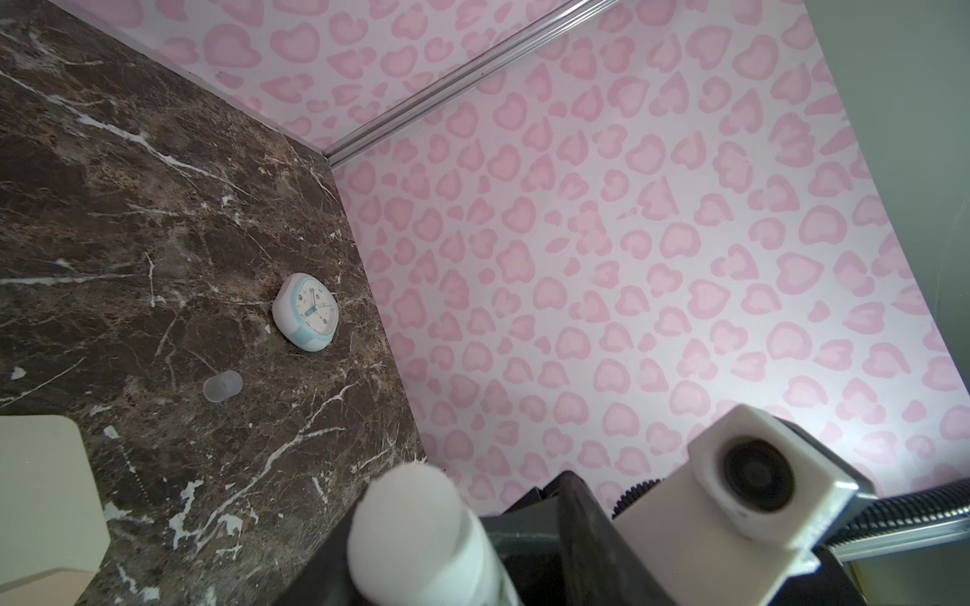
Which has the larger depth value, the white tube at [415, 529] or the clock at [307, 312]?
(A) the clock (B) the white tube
(A)
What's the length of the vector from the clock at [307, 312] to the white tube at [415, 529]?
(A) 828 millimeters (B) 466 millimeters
(B)
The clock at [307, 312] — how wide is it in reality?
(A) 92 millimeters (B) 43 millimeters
(A)
